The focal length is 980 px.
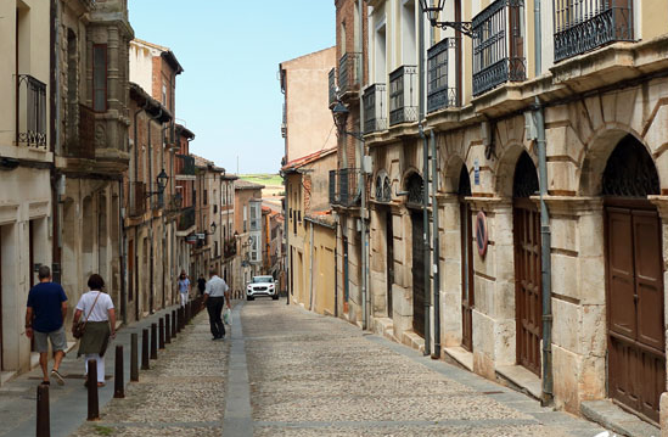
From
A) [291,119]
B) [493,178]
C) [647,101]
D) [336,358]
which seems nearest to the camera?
[647,101]

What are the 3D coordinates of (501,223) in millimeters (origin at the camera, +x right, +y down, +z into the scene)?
(2051, 49, 12333)

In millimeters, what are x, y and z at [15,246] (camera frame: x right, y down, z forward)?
(-4106, 370, 12382)

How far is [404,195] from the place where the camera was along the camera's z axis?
17.8 m

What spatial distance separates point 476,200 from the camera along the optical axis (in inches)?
506

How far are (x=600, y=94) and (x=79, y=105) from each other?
10525 mm

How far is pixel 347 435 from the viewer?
8746 millimetres

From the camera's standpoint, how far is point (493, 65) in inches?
464

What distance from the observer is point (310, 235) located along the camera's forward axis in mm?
35712

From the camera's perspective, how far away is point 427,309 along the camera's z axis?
51.4ft

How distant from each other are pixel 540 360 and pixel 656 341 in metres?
3.20

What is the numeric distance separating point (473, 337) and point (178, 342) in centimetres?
808

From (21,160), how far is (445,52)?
633cm

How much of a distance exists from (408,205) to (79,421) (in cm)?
944

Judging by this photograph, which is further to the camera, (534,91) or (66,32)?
(66,32)

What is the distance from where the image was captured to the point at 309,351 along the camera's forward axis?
1639 cm

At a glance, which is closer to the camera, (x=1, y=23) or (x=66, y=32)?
(x=1, y=23)

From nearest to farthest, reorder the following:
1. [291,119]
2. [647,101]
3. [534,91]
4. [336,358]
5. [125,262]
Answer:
[647,101] → [534,91] → [336,358] → [125,262] → [291,119]

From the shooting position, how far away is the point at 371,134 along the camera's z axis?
20.1 metres

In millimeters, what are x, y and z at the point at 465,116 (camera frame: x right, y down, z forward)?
(1775, -1395, 13461)

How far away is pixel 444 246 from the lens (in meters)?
15.0

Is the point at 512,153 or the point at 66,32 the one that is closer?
the point at 512,153

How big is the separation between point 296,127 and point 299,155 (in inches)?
51.7
